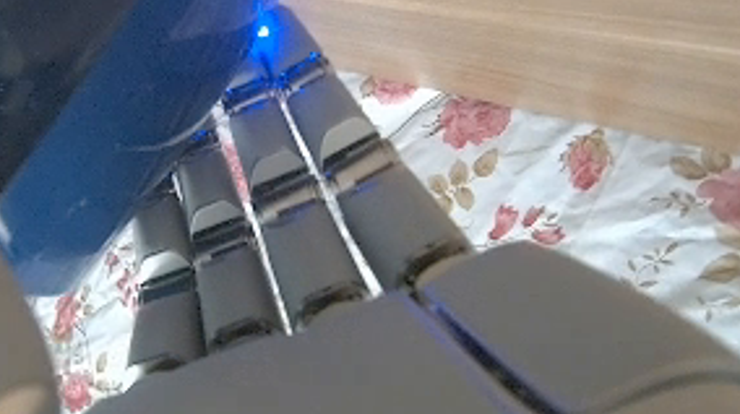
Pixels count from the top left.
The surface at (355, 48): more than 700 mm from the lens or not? No.
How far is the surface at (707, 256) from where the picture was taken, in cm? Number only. 48.1
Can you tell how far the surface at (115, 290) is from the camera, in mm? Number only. 693
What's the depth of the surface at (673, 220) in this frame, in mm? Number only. 495
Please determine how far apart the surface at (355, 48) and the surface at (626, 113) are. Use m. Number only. 0.218
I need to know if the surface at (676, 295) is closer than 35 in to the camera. Yes.
